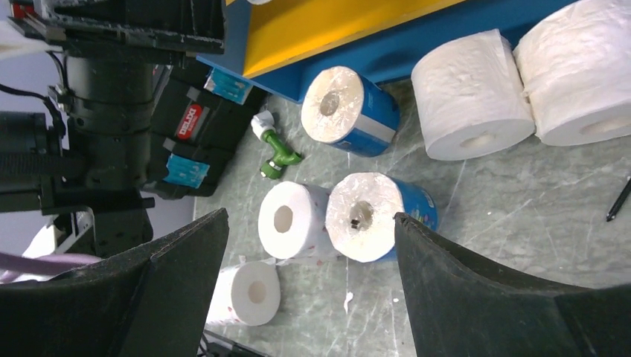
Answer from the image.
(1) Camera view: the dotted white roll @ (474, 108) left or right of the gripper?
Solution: Right
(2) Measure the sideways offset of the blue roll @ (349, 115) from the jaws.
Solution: 41 millimetres to the right
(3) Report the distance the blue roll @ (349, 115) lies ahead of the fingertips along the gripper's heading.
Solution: About 250 millimetres
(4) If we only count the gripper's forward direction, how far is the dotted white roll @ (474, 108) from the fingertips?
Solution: About 172 millimetres
